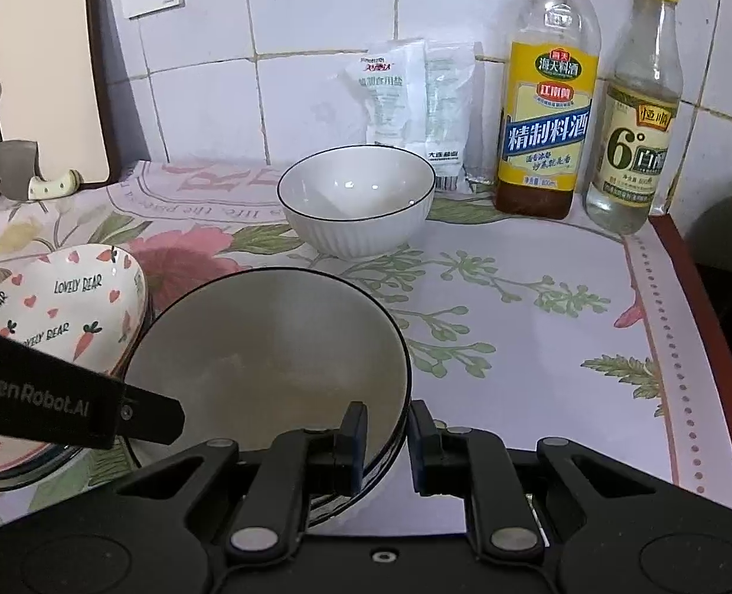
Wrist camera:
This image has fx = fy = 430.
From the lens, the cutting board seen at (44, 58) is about 0.398 m away.
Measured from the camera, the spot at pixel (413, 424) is 0.118 m away.
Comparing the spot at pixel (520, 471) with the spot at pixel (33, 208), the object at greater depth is the spot at pixel (33, 208).
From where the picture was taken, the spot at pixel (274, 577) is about 0.049 m away.
